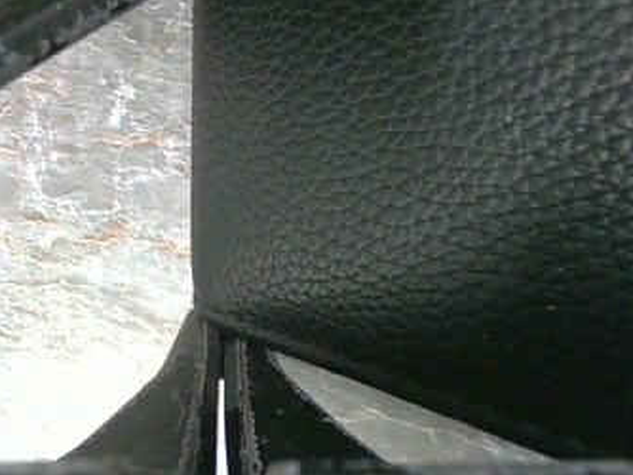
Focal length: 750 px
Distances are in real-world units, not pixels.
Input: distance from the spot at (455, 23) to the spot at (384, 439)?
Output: ~0.077 m
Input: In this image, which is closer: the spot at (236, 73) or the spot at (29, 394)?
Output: The spot at (236, 73)
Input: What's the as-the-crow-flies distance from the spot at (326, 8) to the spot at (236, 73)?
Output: ~0.020 m
